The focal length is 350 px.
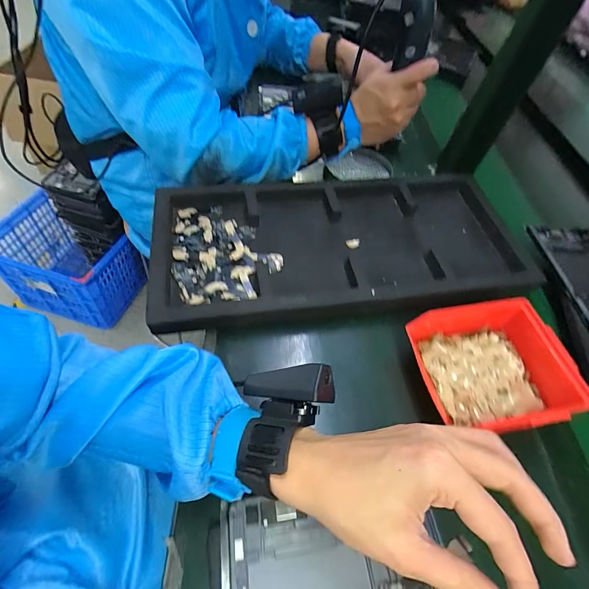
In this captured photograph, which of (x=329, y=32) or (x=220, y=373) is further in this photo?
(x=329, y=32)

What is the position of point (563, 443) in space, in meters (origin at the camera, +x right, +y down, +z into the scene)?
(0.268, 0.148, 0.344)

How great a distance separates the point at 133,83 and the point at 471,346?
501mm

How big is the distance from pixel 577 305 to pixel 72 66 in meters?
0.741

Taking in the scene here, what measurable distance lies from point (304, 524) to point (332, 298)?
0.218 m

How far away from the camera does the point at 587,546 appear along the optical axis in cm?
30.2

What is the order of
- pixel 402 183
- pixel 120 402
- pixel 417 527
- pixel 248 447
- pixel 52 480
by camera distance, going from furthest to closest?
pixel 402 183
pixel 52 480
pixel 120 402
pixel 248 447
pixel 417 527

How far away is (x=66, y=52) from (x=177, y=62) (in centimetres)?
17.4

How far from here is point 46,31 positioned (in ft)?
1.566

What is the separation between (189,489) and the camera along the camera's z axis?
0.240 m

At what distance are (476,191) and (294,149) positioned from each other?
0.282 metres

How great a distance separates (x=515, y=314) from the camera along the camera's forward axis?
37.8cm

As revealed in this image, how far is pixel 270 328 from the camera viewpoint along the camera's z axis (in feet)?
1.337

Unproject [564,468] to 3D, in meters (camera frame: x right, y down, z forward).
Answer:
(0.261, 0.168, 0.334)

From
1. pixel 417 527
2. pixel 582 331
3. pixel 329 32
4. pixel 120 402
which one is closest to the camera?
pixel 417 527

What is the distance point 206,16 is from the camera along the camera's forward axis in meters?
0.449

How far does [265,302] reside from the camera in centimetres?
38.2

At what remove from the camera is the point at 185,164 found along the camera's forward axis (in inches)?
19.67

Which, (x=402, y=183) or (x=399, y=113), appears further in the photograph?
(x=402, y=183)

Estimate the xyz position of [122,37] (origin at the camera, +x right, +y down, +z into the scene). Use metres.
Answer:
(-0.203, -0.303, 0.407)

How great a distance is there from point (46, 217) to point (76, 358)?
3.617 ft

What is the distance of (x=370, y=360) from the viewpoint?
40.7 centimetres

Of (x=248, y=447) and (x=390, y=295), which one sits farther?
(x=390, y=295)
